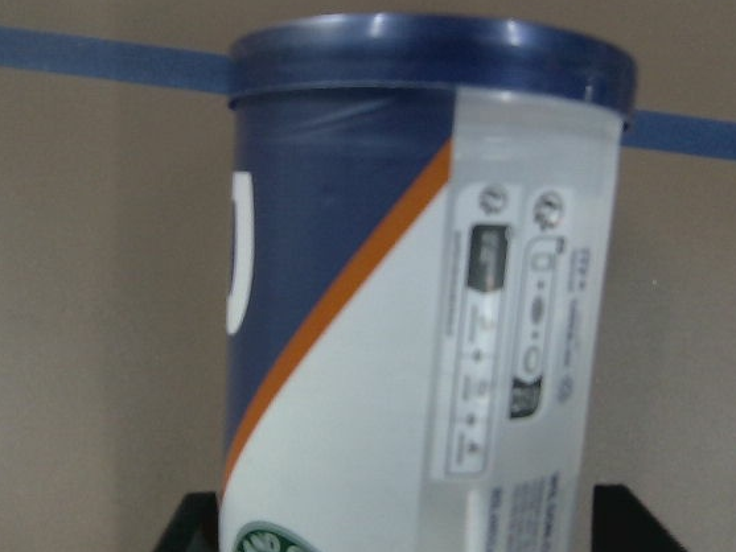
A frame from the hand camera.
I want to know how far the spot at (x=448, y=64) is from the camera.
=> 8.5 centimetres
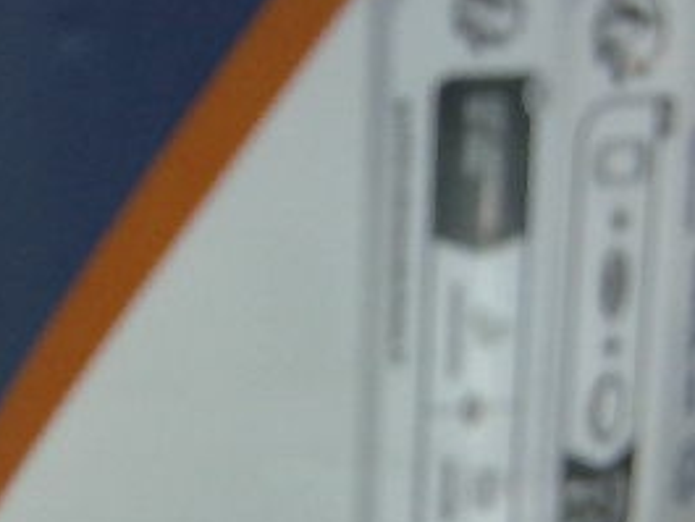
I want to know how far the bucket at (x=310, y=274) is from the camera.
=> 7.3 centimetres
